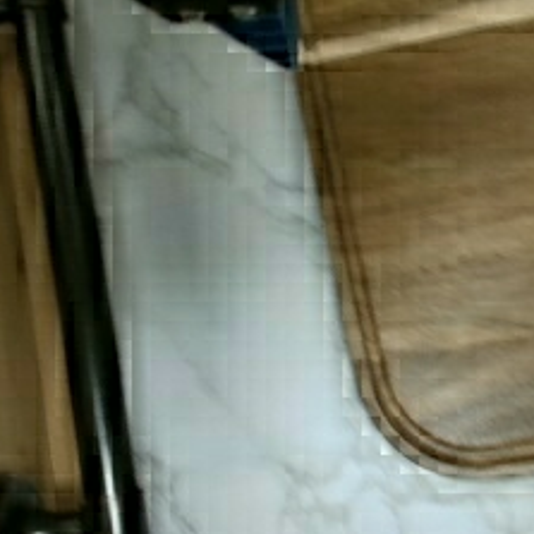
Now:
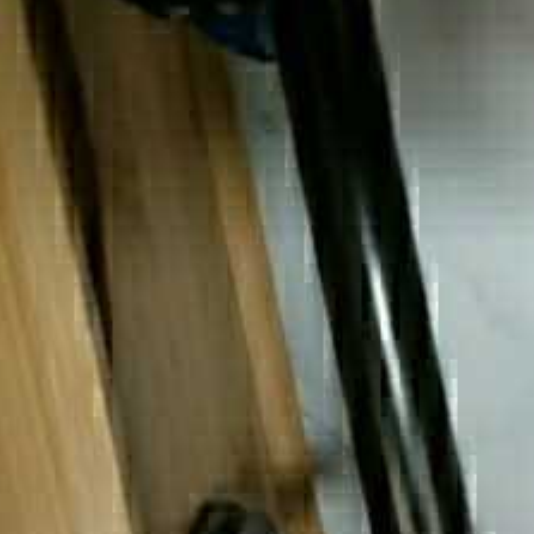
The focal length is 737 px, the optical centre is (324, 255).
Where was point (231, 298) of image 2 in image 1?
[34, 370]
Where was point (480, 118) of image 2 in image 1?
[200, 269]
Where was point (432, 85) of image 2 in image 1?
[174, 249]
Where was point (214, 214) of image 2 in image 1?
[27, 319]
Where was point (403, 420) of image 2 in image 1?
[96, 413]
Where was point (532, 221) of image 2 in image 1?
[229, 330]
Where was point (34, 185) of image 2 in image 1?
out of view
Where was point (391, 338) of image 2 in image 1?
[93, 371]
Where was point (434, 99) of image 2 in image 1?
[175, 257]
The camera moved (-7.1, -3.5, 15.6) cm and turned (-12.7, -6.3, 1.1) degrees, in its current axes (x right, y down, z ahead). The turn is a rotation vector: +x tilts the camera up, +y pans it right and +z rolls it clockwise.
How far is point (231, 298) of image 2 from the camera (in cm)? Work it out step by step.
Match in image 1: (34, 370)
Lens distortion: small
With the camera's turn undone = (34, 370) rotated by (12.7, 6.3, -1.1) degrees = (127, 209)
Parallax in x = 127 - 231 = -104 px
Pixels from centre = 127 - 324 = -197 px
Depth = (focal length * move right - pixels from centre * move ahead) / parallax = (737 * (-7.1) - (-197) * 15.6) / (-104) = (-5232.7 - (-3073.2)) / (-104) = -2159.5 / (-104) = 20.8 cm
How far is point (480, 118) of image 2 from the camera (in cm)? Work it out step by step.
Match in image 1: (200, 269)
Lens distortion: small
With the camera's turn undone = (200, 269) rotated by (12.7, 6.3, -1.1) degrees = (280, 106)
Parallax in x = 280 - 480 = -200 px
Pixels from centre = 280 - 324 = -44 px
Depth = (focal length * move right - pixels from centre * move ahead) / parallax = (737 * (-7.1) - (-44) * 15.6) / (-200) = (-5232.7 - (-686.4)) / (-200) = -4546.3 / (-200) = 22.7 cm
